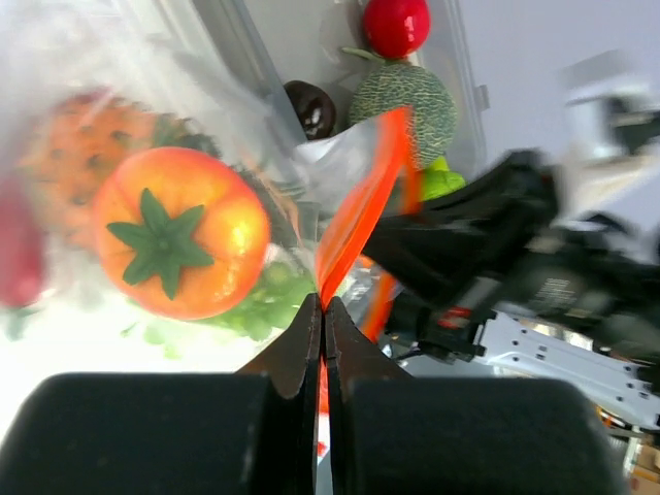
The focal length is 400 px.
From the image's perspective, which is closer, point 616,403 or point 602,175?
point 602,175

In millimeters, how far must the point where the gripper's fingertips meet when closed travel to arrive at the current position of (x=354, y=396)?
113

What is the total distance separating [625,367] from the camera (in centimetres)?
42.9

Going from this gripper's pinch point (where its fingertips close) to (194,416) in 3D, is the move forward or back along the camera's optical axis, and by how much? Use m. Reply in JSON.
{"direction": "back", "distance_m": 0.117}

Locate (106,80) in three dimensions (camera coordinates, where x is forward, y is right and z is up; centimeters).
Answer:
(30.6, -17.3, 13.1)

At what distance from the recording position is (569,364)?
17.30 inches

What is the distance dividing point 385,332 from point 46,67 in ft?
1.607

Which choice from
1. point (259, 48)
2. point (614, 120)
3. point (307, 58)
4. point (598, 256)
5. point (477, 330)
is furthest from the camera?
point (477, 330)

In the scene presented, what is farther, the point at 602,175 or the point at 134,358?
the point at 134,358

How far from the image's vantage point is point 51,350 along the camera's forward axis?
30.9cm

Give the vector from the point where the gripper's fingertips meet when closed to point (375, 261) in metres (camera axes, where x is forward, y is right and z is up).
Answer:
(0.116, 0.031, 0.013)

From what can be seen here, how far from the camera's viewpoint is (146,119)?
0.326 m

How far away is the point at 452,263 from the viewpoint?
242 millimetres

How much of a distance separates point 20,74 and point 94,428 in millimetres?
341

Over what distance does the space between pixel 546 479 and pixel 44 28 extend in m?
0.365

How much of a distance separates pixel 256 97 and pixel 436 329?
0.345m

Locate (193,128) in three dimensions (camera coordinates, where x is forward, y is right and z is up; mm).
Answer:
(353, -122, 108)

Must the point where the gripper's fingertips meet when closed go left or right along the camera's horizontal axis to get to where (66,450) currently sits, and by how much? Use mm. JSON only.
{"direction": "left", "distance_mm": 18}

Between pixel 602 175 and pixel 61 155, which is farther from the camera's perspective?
pixel 61 155

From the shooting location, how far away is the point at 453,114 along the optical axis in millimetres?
431

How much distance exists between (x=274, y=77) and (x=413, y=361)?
47.3 cm

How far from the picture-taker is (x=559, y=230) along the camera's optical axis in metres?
0.205

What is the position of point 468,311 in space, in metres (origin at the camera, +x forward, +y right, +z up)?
(0.244, 0.083, -0.037)

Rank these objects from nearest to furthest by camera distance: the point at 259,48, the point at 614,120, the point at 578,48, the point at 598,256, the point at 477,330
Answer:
the point at 614,120 → the point at 598,256 → the point at 259,48 → the point at 477,330 → the point at 578,48

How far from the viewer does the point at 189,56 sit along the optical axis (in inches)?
13.40

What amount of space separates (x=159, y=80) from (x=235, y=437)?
1.182 ft

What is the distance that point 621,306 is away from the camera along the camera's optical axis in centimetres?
21.7
